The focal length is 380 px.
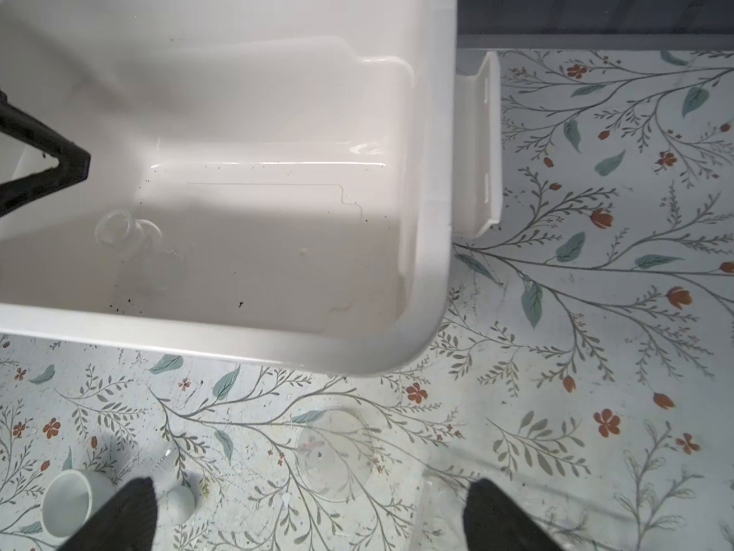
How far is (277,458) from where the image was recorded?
0.29 meters

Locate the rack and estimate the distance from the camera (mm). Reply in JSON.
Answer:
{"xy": [425, 540], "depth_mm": 264}

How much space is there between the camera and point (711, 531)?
26.5cm

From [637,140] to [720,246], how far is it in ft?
0.33

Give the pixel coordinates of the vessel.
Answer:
[120, 231]

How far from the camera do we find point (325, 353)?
5.61 inches

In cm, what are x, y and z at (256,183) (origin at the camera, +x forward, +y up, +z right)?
(37.3, 8.8, -11.6)

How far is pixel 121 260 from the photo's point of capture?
35.2 centimetres

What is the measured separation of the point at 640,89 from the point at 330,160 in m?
0.28

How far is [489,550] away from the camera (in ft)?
0.29

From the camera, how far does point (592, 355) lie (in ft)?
1.00

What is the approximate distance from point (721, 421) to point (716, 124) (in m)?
0.23

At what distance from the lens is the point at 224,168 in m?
0.38

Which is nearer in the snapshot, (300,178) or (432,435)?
(432,435)

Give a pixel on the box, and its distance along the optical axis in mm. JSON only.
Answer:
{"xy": [140, 328], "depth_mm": 148}

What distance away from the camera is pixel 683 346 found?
304mm

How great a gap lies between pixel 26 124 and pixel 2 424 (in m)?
0.32

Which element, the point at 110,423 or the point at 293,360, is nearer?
the point at 293,360

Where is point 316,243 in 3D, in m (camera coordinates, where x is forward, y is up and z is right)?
(0.346, 0.027, -0.050)

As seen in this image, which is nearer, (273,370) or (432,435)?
(432,435)

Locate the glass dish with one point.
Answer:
[334, 458]

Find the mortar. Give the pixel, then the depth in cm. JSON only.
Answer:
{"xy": [70, 502], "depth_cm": 25.9}
